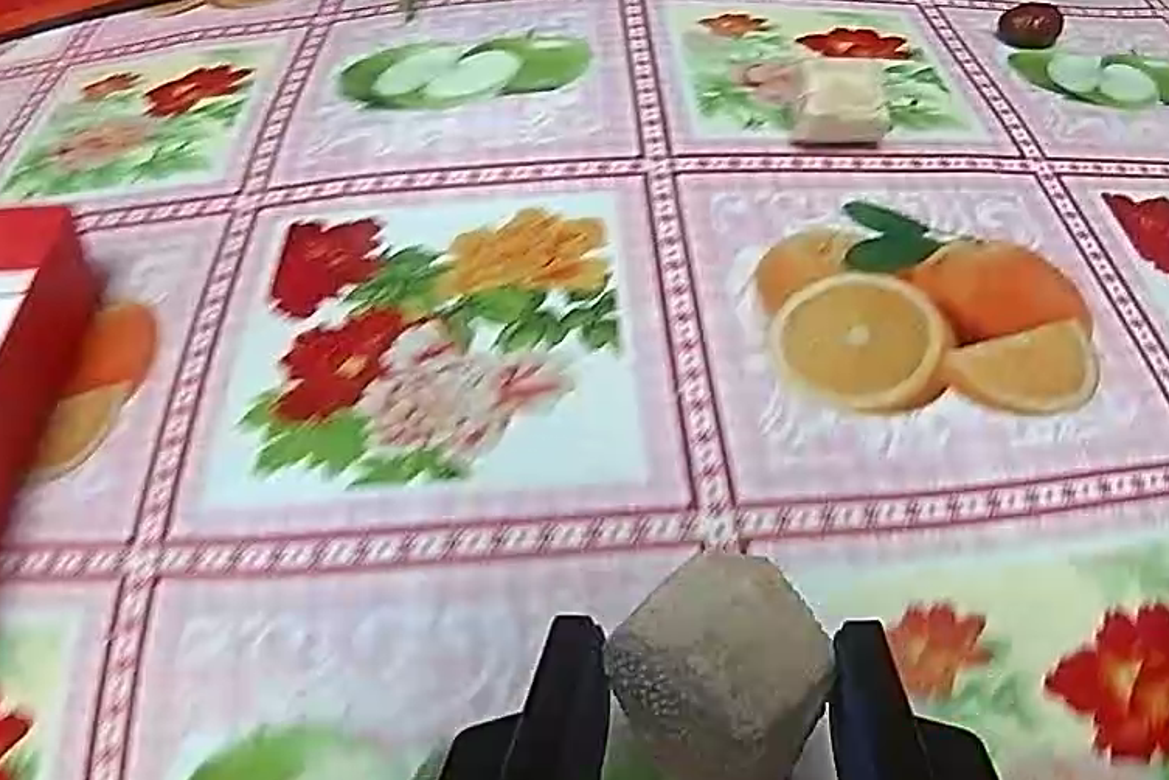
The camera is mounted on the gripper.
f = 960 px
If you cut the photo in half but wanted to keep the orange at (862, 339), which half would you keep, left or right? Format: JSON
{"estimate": "right"}

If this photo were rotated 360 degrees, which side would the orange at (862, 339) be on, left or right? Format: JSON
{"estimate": "right"}

